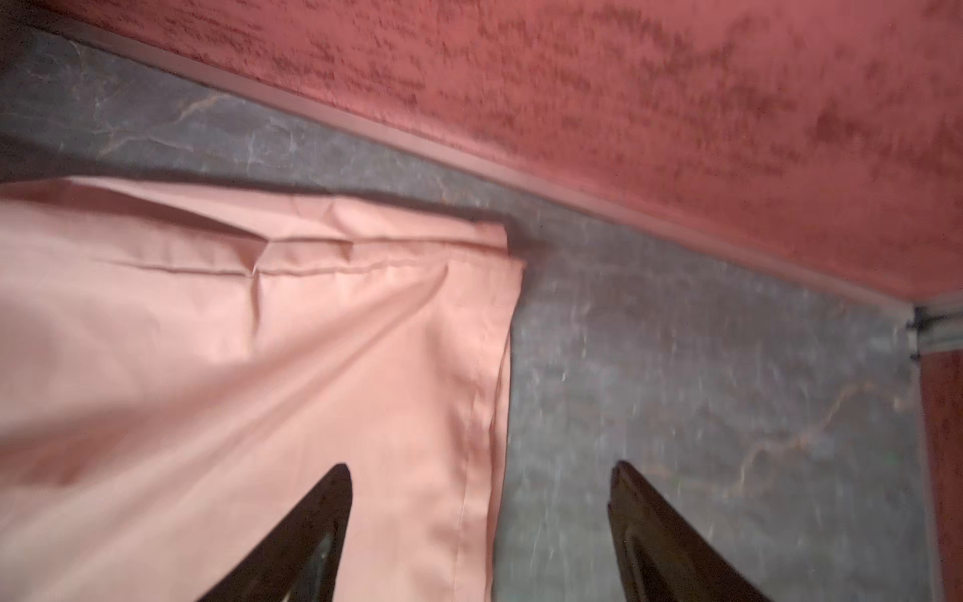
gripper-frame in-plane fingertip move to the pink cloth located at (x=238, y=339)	Left by 17.0 cm and down by 5.2 cm
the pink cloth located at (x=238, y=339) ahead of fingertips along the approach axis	14.6 cm
